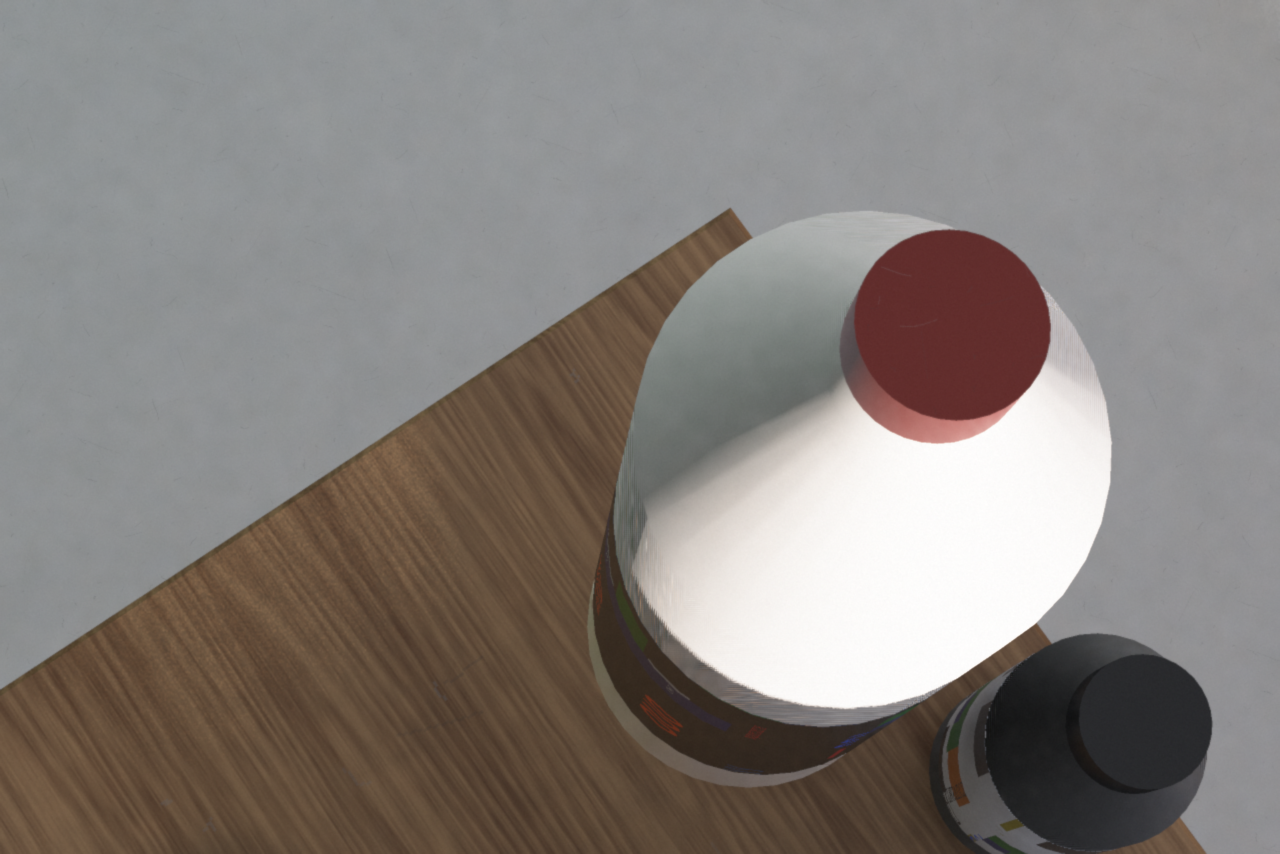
If I'm looking through this camera, how far away is point (x=1134, y=847), in centimeters? 65.6
How far back from the lens is the bottle at (x=840, y=492), in centimeters? 39.3
camera to point (x=821, y=405) distance pls
Answer in centimeters. 38.7
Tell me if point (x=141, y=827) is nearer to the camera than 100 cm. Write 1 for yes and 0 for no. 1
In this picture, how far from the camera is point (x=978, y=786), in centimeters? 59.6
